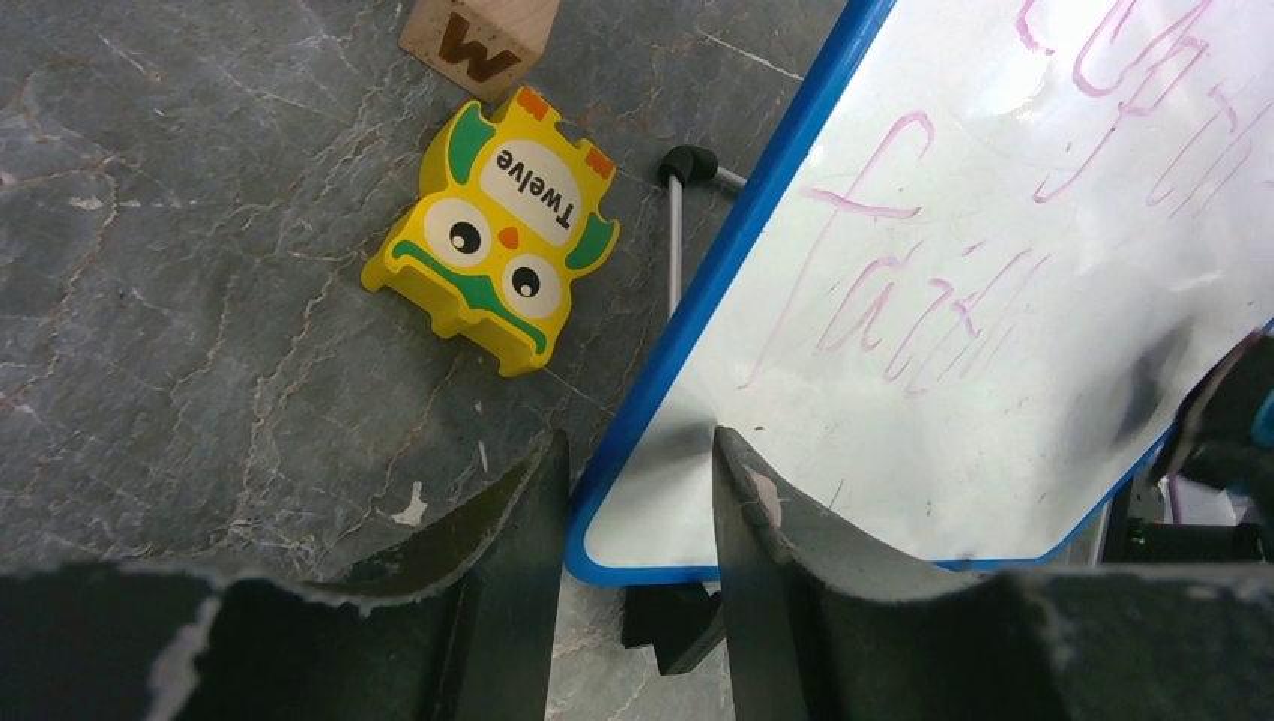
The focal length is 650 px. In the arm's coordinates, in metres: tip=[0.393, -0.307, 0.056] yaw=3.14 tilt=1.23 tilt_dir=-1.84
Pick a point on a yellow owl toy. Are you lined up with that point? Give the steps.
Yellow owl toy: at (484, 254)
Spot straight below the gripper: (638, 443)
Gap right in the image ≈ -0.030 m
Gap up in the image ≈ 0.047 m
Image right, in the arm's axes = (cos(yaw), sin(yaw)) = (cos(3.14), sin(3.14)) = (-1.000, 0.002)
Image up, in the arm's axes = (-sin(yaw), cos(yaw)) = (-0.002, -1.000)
Move = gap right × image right + gap up × image up = -0.030 × (-1.000, 0.002) + 0.047 × (-0.002, -1.000) = (0.030, -0.047) m
Target = tip + move = (0.393, -0.307) + (0.030, -0.047) = (0.423, -0.354) m
Length of the move = √(0.030² + (-0.047)²) = 0.056 m
Lined up (within 0.02 m)? 0.056 ≥ 0.02, so no
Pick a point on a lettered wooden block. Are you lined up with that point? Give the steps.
Lettered wooden block: at (480, 38)
Spot straight below the gripper: (638, 443)
Gap right in the image ≈ -0.038 m
Gap up in the image ≈ 0.103 m
Image right, in the arm's axes = (cos(yaw), sin(yaw)) = (cos(3.14), sin(3.14)) = (-1.000, 0.002)
Image up, in the arm's axes = (-sin(yaw), cos(yaw)) = (-0.002, -1.000)
Move = gap right × image right + gap up × image up = -0.038 × (-1.000, 0.002) + 0.103 × (-0.002, -1.000) = (0.038, -0.103) m
Target = tip + move = (0.393, -0.307) + (0.038, -0.103) = (0.431, -0.410) m
Length of the move = √(0.038² + (-0.103)²) = 0.110 m
Lined up (within 0.02 m)? 0.110 ≥ 0.02, so no
